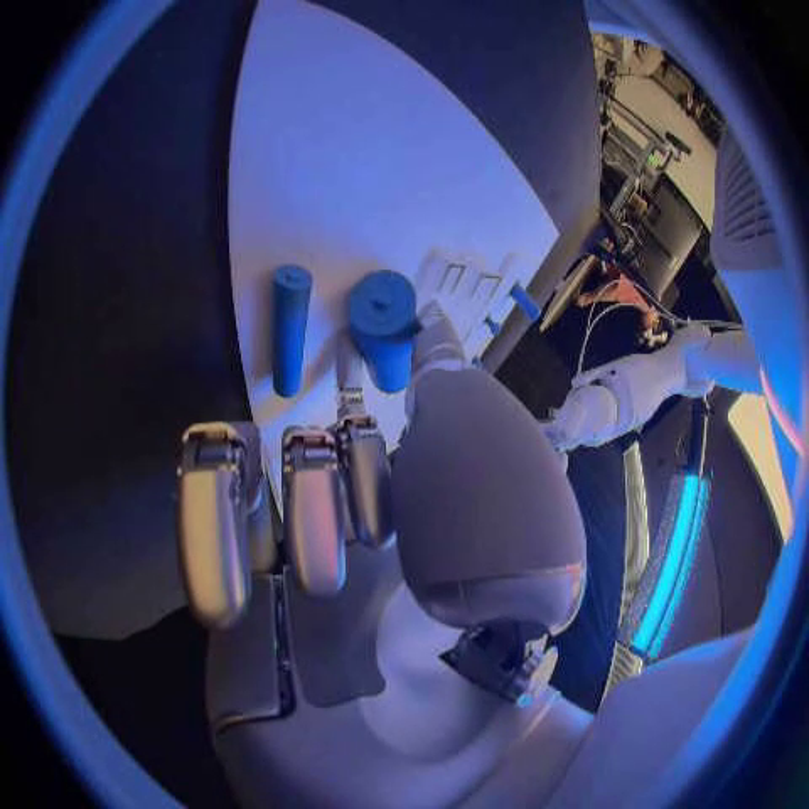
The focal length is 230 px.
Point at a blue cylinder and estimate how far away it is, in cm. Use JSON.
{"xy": [290, 285], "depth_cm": 6.8}
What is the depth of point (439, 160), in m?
0.082
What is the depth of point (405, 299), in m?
0.111
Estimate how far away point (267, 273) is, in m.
0.071
